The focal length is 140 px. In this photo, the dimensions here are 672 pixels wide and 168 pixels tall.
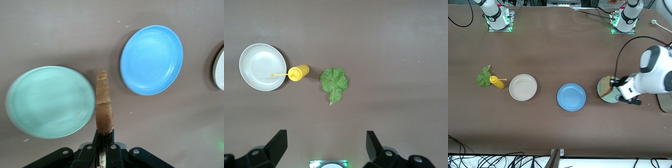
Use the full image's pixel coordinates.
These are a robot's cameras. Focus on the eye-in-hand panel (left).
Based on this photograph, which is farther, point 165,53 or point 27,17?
point 165,53

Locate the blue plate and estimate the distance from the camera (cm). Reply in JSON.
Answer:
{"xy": [151, 59], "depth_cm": 39.5}

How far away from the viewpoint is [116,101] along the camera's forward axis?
42.2 centimetres

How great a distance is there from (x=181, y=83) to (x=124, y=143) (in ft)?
0.964

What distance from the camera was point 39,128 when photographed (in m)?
0.361

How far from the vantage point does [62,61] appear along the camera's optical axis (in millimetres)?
340

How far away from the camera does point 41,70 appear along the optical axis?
0.317 meters

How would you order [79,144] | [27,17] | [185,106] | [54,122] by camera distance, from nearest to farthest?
1. [27,17]
2. [54,122]
3. [79,144]
4. [185,106]

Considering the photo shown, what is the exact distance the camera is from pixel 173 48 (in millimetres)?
402

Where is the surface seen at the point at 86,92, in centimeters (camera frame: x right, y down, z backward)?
(-7.1, 1.9, -37.1)

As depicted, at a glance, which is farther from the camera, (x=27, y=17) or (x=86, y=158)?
(x=27, y=17)

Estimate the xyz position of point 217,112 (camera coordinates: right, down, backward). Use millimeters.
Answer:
(450, 119, -581)

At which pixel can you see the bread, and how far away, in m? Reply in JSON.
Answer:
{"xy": [103, 105], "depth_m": 0.139}

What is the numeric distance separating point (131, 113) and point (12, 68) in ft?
1.156

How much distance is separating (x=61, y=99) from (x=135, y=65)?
223 mm

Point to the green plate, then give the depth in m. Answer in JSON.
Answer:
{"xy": [49, 101], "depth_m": 0.355}

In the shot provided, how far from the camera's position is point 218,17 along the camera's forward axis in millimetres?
427

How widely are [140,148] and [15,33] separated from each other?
13.42 inches

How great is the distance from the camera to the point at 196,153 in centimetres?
63.6

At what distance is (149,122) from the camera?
1.604 feet
